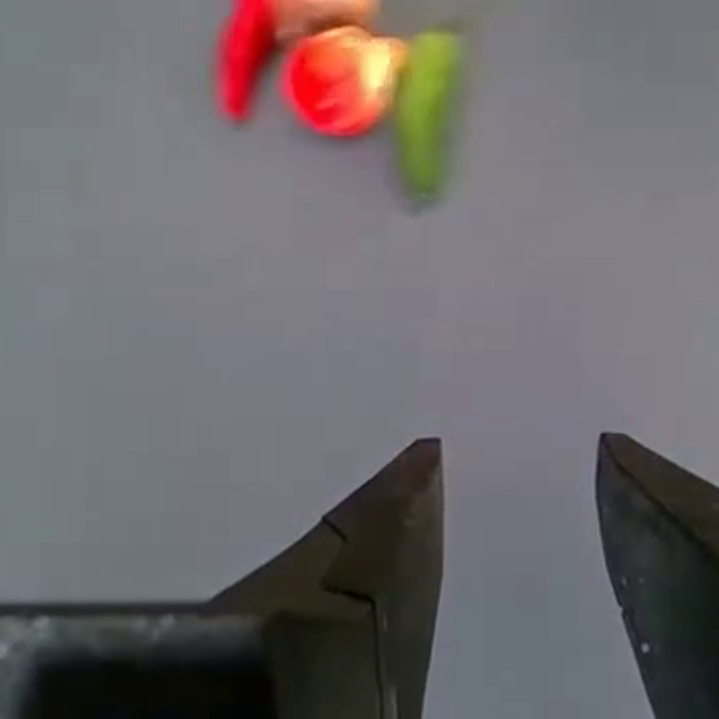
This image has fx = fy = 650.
If this photo were placed immediately to the left of another photo, would the red pepper located at [246, 46] be closer to the join than to this photo's outer edge?
no

If the camera were centred on the red pepper located at [246, 46] and should pan to centre the green pepper located at [438, 48], which pan direction would be an error, left or right?
left

